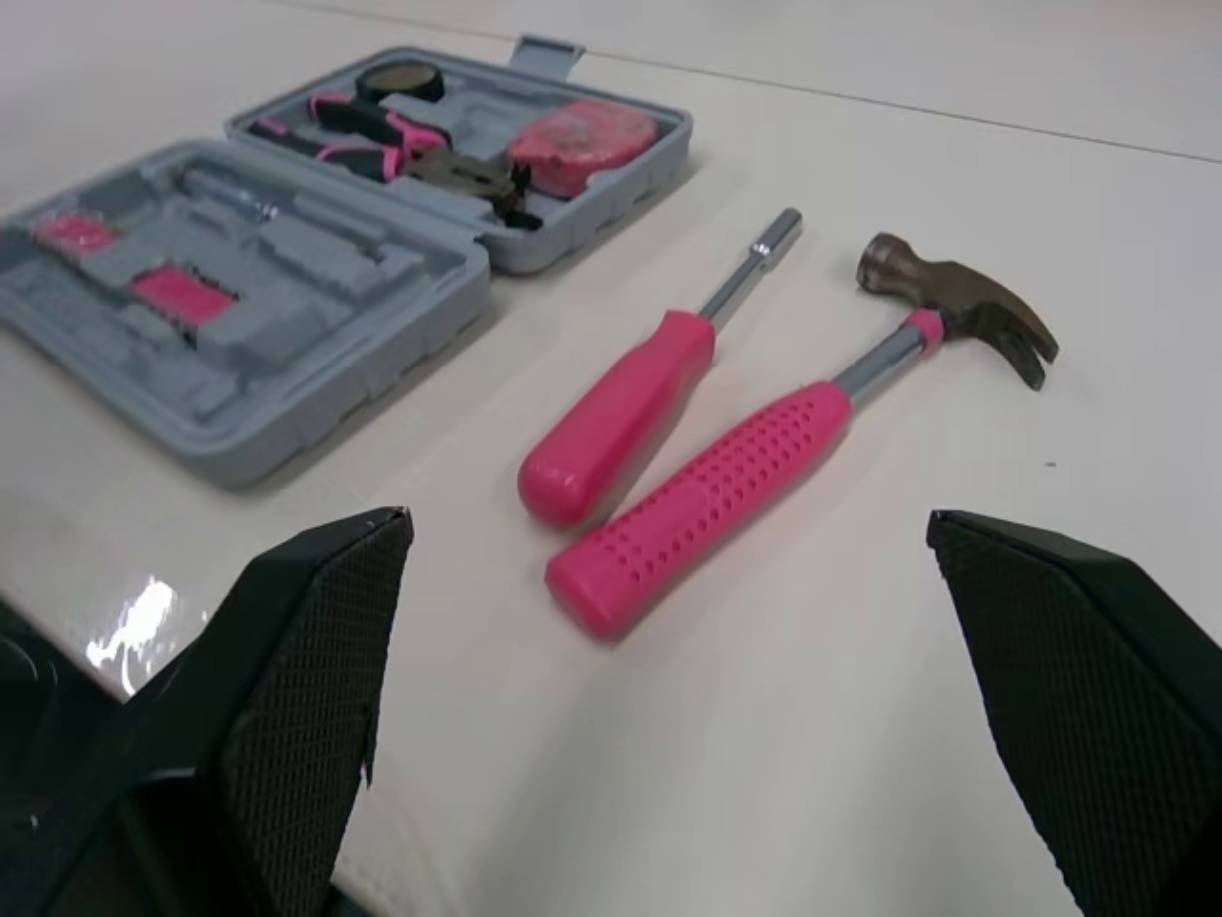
The hammer lies at roughly 18 centimeters from the camera.
The physical width of the smooth pink handle at [596, 447] comes out to 2 centimeters.
A straight line from the hammer at [617, 572] to the tool case at [239, 287] would be 19 centimeters long.
